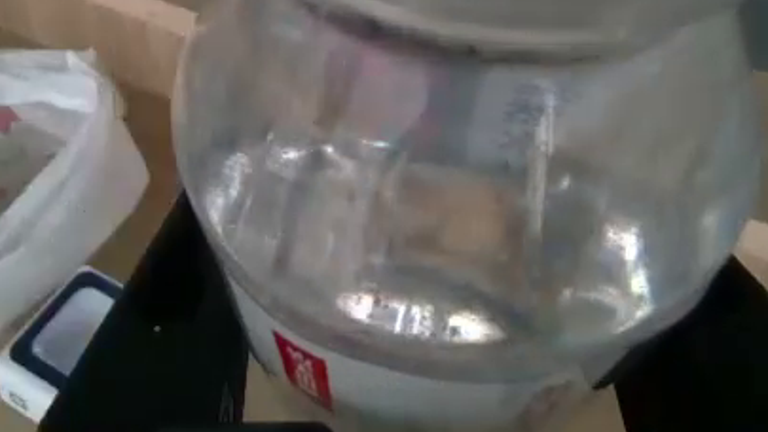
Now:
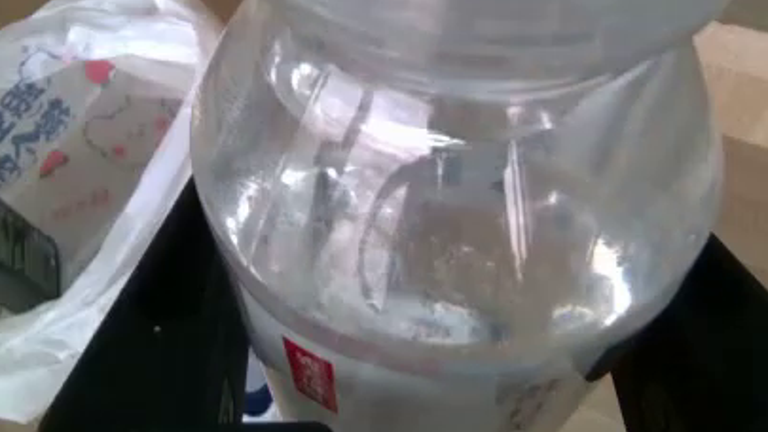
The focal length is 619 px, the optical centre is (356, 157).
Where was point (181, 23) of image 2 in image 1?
[87, 79]
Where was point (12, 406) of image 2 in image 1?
out of view
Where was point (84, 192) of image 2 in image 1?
out of view
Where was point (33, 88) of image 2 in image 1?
out of view
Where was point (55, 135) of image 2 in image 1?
out of view
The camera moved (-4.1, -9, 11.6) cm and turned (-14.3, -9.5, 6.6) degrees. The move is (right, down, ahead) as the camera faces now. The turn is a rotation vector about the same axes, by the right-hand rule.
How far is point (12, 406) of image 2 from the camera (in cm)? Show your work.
Same point in image 1: out of view, so can't triangulate
Estimated depth ≈ 47.1 cm
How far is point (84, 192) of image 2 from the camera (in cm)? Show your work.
Same point in image 1: out of view, so can't triangulate
Estimated depth ≈ 56.9 cm
